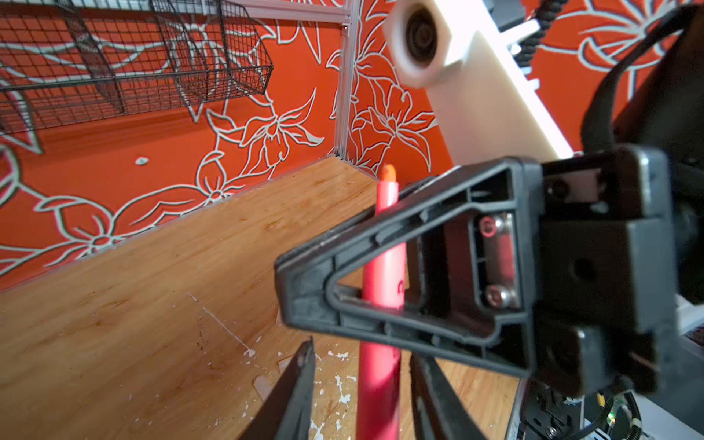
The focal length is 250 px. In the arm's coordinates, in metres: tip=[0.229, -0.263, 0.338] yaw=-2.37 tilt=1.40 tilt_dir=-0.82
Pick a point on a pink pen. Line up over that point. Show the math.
Pink pen: pixel (385, 271)
Where the gripper would land: (355, 354)
Error right in the image ≈ 0.007 m
Error up in the image ≈ 0.011 m
Image right, in the arm's axes = (cos(yaw), sin(yaw)) = (cos(-2.37), sin(-2.37)) = (-0.717, -0.697)
Image up, in the arm's axes = (-sin(yaw), cos(yaw)) = (0.697, -0.717)
Move = error right * image right + error up * image up = 0.007 * (-0.717, -0.697) + 0.011 * (0.697, -0.717) = (0.003, -0.013) m
New position = tip + move = (0.229, -0.263) + (0.003, -0.013) = (0.232, -0.276) m
Distance to move = sqrt(0.003^2 + (-0.013)^2) = 0.013 m
Lined up before the move (within 0.02 m)? 0.013 < 0.02, so yes
